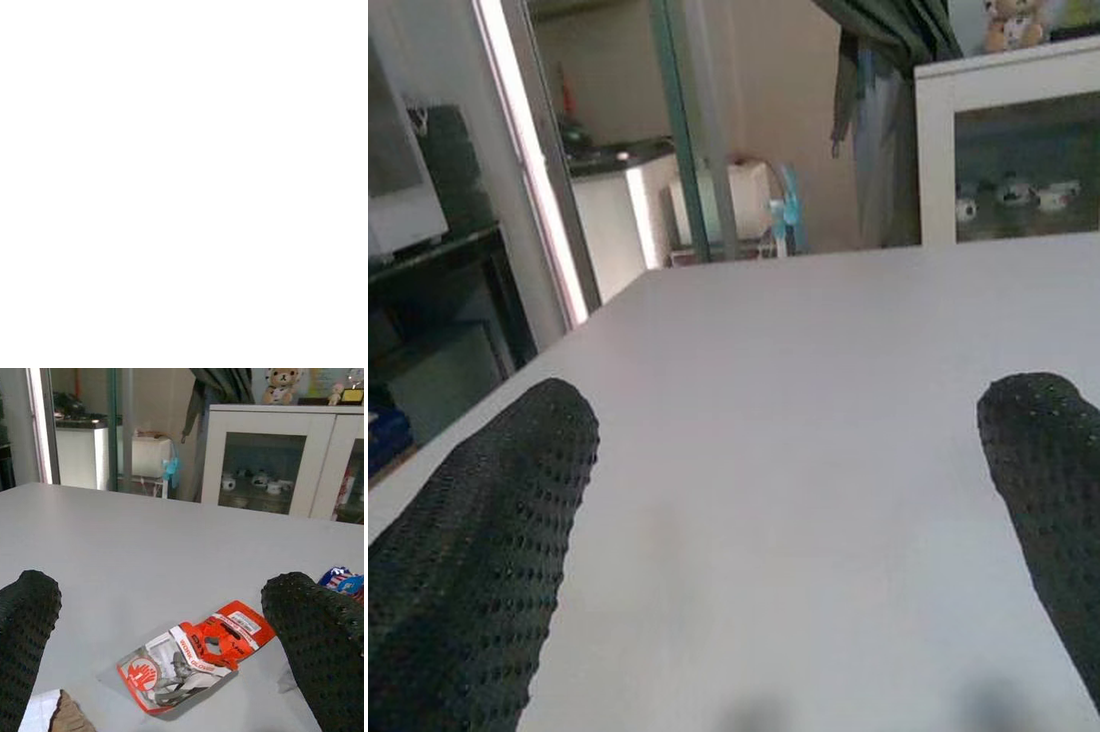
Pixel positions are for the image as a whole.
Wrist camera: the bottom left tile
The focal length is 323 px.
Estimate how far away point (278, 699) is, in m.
0.234
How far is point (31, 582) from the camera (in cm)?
8.8
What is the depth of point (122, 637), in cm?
29.1
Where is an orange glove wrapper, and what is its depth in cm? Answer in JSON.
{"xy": [192, 655], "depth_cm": 26.3}
